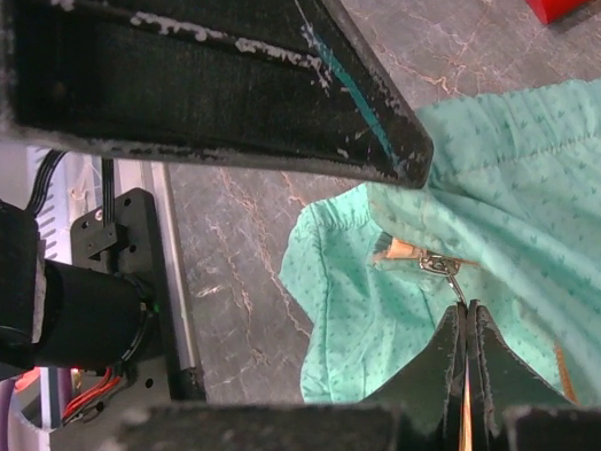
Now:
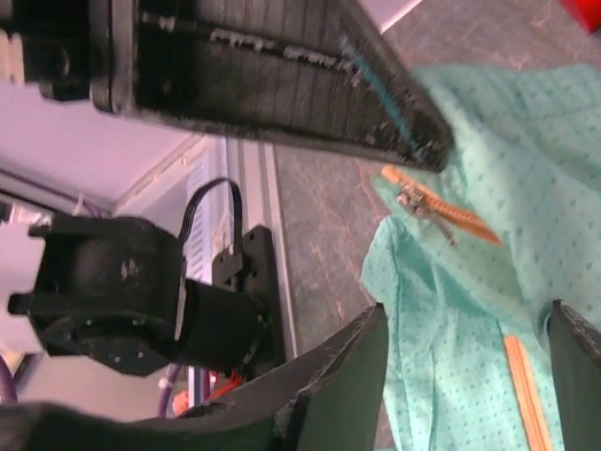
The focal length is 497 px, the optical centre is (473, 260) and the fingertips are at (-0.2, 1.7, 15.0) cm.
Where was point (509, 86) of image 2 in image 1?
[497, 117]
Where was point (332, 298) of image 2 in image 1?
[236, 287]
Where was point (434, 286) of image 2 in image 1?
[366, 290]
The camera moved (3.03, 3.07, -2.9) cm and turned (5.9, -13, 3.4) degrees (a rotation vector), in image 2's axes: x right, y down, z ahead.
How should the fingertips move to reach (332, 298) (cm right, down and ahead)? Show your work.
Match in image 1: (236, 287)
Lens distortion: small
With the camera's turn undone = (236, 287) rotated by (-5.9, 13, -3.4) degrees = (364, 345)
Shift in y = 345 - 298 = 47 px
Pixels from centre = 345 - 260 = 85 px
Depth = (focal length × move down - pixels from centre × move ahead) / shift = (497 × 3.07 - 85 × (-2.9)) / 47 = (1525.79 - (-246.5)) / 47 = 1772.29 / 47 = 37.7 cm
Right of the camera = (x - centre x) × depth / focal length = (332 - 473) × 37.7 / 497 = -10.7 cm
Down from the camera = (y - centre y) × depth / focal length = (298 - 260) × 37.7 / 497 = 2.9 cm
Offset = (right, down, depth) - fingertips = (-10.7, 2.9, 37.7) - (-0.2, 1.7, 15.0) = (-10.5, 1.2, 22.7) cm
Would the fingertips close on that exact spot? no
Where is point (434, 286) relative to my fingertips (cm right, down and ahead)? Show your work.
Match in image 1: (366, 290)
Lens distortion: small
With the camera's turn undone = (366, 290) rotated by (-5.9, 13, -3.4) degrees = (483, 344)
Shift in y = 344 - 286 = 58 px
Pixels from centre = 344 - 260 = 84 px
Depth = (focal length × move down - pixels from centre × move ahead) / shift = (497 × 3.07 - 84 × (-2.9)) / 58 = (1525.79 - (-243.6)) / 58 = 1769.39 / 58 = 30.5 cm
Right of the camera = (x - centre x) × depth / focal length = (434 - 473) × 30.5 / 497 = -2.4 cm
Down from the camera = (y - centre y) × depth / focal length = (286 - 260) × 30.5 / 497 = 1.6 cm
Offset = (right, down, depth) - fingertips = (-2.4, 1.6, 30.5) - (-0.2, 1.7, 15.0) = (-2.2, -0.1, 15.5) cm
Would the fingertips close on that exact spot? no
